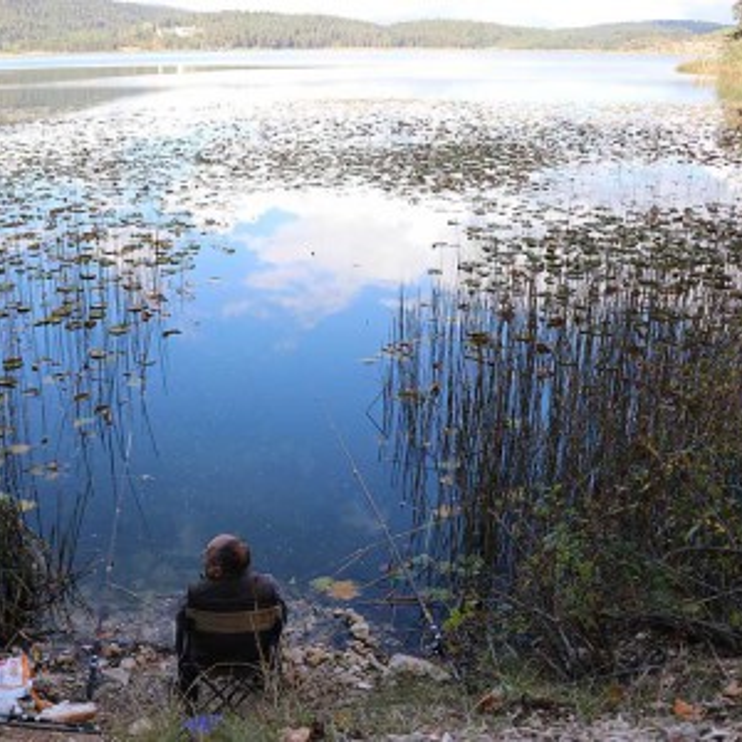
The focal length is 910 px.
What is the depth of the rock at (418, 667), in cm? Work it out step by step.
Opposite edges: (387, 663), (448, 673)
Actual span ≈ 29.7 cm
Apparent span = √((448 − 387)² + (673 − 663)²) = 62 px
Depth = focal length × actual span / apparent span = 910 × 29.7 / 62 = 435.9 cm
